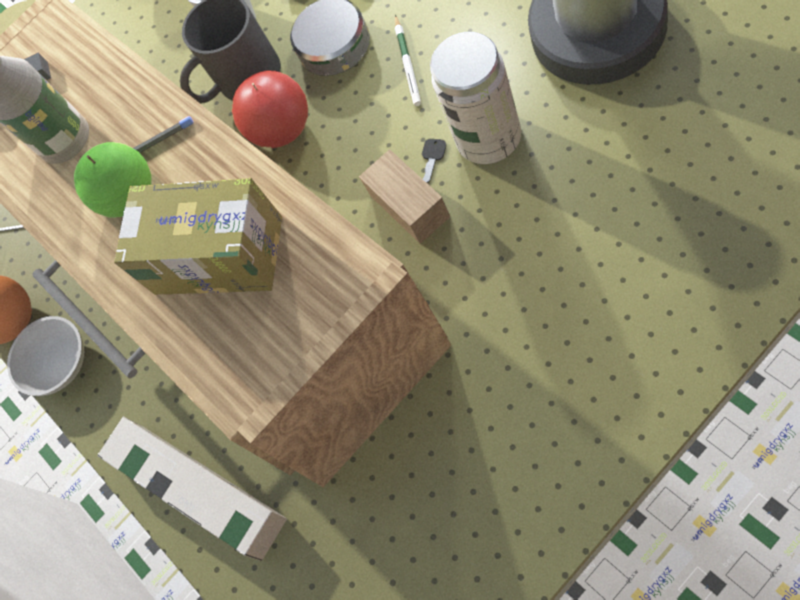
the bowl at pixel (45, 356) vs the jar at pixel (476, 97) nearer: The jar.
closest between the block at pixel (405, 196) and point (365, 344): Point (365, 344).
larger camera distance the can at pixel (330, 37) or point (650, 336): The can at pixel (330, 37).
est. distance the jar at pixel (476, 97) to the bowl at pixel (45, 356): 53 cm.
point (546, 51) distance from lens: 94 cm.
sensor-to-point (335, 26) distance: 102 cm.
